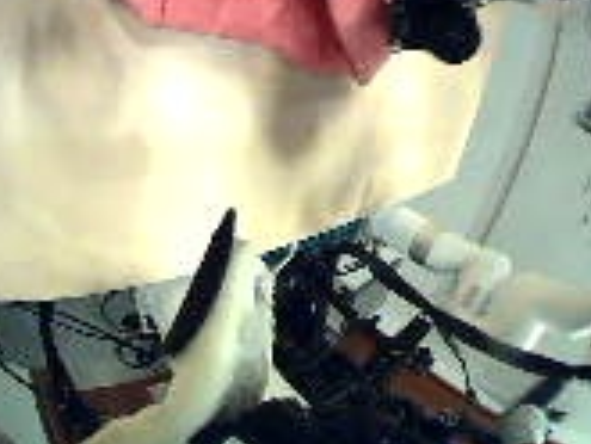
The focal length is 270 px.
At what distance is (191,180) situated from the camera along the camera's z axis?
0.254 metres

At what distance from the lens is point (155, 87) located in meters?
0.181

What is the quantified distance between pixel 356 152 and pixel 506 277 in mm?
367

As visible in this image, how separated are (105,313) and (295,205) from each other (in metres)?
0.548

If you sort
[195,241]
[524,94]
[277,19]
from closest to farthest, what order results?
[277,19] < [195,241] < [524,94]

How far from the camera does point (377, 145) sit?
1.347 ft

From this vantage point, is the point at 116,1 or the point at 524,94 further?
the point at 524,94

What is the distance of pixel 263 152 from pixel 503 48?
1.229 meters

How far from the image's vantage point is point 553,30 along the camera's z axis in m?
0.599

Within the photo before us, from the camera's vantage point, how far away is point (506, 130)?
0.930 metres

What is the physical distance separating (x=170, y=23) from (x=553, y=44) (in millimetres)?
1347

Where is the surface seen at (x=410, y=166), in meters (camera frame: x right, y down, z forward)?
(0.237, -0.105, 0.528)

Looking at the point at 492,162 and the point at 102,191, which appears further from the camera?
the point at 492,162

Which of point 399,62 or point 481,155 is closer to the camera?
point 399,62

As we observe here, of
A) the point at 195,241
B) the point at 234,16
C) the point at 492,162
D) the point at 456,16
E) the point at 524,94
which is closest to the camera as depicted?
the point at 456,16

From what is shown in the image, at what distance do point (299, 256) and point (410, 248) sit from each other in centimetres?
22.6

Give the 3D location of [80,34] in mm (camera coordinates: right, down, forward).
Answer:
(-153, -109, 125)

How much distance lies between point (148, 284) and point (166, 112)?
217mm

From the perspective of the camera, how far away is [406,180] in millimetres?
552

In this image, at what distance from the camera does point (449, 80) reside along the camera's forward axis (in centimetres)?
45.4

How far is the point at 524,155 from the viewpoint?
2.994 feet

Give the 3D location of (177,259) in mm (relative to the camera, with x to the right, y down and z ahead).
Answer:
(-130, 47, 302)

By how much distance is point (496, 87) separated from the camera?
0.888 m
